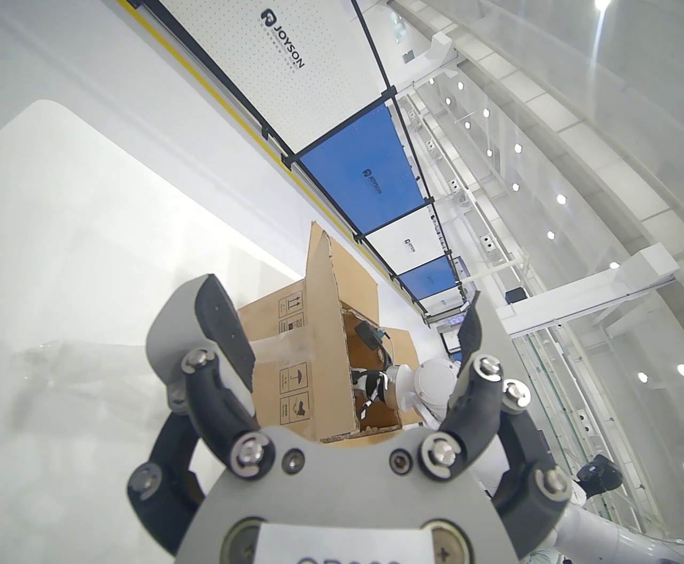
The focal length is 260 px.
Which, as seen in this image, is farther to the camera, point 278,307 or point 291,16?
point 291,16

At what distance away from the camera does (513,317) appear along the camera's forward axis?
18.403ft

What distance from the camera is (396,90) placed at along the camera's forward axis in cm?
207.7

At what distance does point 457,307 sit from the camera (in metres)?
5.891

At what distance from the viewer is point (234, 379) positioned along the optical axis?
3.36 inches

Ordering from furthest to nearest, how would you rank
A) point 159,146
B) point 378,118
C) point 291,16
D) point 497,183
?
1. point 497,183
2. point 378,118
3. point 291,16
4. point 159,146

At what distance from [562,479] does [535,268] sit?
23.284ft

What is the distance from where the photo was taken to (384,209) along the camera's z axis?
3.201 metres

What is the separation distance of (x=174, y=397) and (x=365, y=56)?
2.491 m

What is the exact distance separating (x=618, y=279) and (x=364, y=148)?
567.5 centimetres

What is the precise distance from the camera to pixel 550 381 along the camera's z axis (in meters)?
6.013

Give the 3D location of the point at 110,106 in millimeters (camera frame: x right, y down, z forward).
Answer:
(-1071, -790, 1058)

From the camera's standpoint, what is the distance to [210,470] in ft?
1.054

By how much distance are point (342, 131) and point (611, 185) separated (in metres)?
4.900

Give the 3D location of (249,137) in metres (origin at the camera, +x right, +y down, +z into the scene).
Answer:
(-0.809, -1.181, 2.038)

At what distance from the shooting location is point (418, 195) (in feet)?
10.165

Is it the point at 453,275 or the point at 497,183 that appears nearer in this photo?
the point at 453,275
